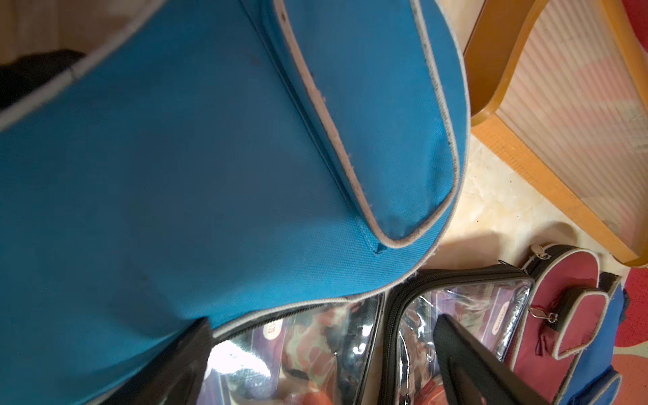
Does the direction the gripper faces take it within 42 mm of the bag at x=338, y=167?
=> Nope
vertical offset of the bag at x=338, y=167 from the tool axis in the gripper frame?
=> Up: 52 mm
